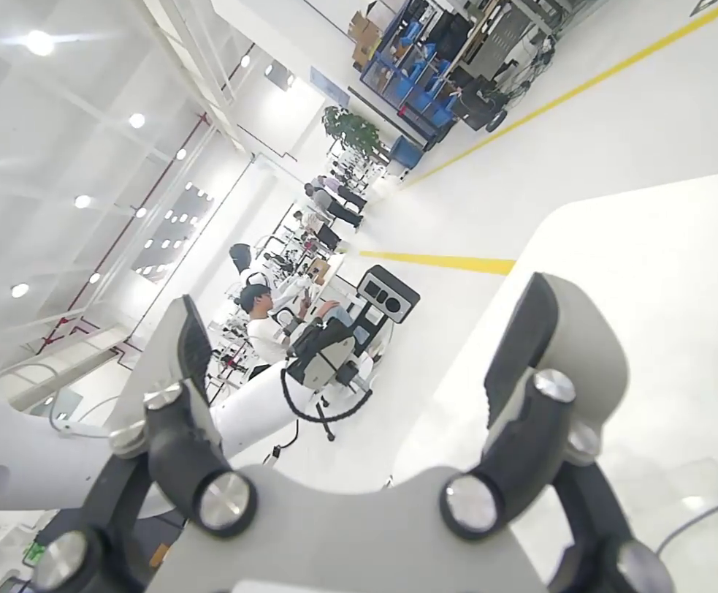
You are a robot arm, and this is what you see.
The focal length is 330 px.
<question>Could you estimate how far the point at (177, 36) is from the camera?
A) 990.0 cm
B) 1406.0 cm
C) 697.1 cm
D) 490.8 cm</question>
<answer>D</answer>
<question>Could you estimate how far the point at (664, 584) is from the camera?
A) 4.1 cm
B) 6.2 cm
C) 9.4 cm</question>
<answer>B</answer>
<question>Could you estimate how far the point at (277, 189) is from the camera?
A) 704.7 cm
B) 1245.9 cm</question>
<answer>A</answer>
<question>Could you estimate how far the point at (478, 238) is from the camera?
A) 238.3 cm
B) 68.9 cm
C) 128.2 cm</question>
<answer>A</answer>
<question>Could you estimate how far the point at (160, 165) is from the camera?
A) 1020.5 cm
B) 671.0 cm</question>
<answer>B</answer>
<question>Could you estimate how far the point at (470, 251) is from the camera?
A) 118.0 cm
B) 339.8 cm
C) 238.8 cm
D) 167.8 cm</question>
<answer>C</answer>
